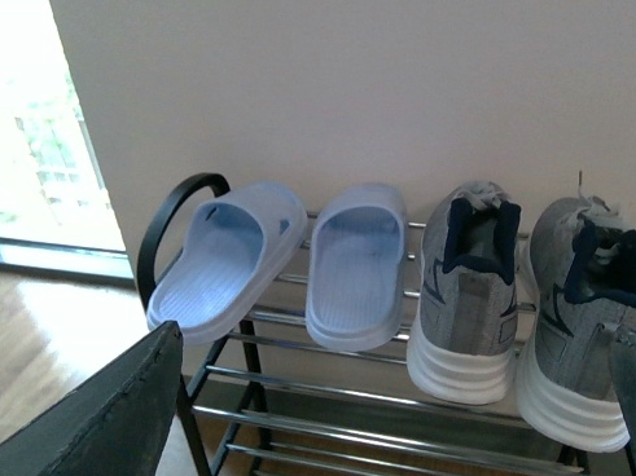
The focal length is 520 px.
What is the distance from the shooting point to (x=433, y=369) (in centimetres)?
37.4

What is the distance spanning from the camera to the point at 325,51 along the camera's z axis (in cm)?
54.0

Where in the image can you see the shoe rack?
[367, 430]

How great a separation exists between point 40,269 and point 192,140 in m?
1.012

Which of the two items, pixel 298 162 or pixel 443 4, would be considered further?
pixel 298 162

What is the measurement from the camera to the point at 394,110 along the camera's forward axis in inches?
21.98

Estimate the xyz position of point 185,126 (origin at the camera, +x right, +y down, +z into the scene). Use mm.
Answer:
(-159, -136, 633)

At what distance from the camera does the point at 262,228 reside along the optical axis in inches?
18.04

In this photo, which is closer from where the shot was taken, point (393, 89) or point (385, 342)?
point (385, 342)

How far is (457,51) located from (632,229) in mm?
246

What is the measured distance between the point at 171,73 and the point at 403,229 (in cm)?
32.5

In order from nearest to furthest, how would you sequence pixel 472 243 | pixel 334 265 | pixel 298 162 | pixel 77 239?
pixel 472 243
pixel 334 265
pixel 298 162
pixel 77 239

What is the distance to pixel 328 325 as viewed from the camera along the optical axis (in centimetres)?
42.8

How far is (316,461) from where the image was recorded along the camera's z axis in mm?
898

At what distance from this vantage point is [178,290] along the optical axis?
1.467 feet

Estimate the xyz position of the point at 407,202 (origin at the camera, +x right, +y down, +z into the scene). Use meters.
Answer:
(0.108, -0.043, 0.618)

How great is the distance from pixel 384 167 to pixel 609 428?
1.183 feet

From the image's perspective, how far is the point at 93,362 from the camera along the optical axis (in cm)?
118.4
